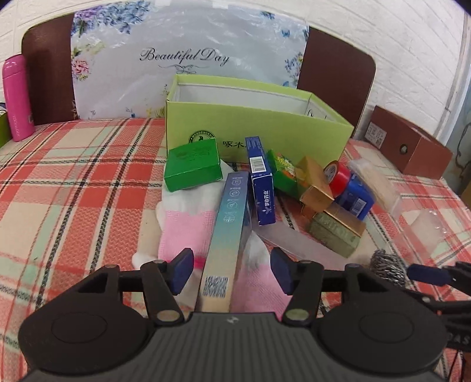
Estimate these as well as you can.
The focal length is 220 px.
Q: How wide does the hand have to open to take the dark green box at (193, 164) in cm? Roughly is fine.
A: 6
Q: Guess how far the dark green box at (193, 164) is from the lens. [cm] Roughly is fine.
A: 22
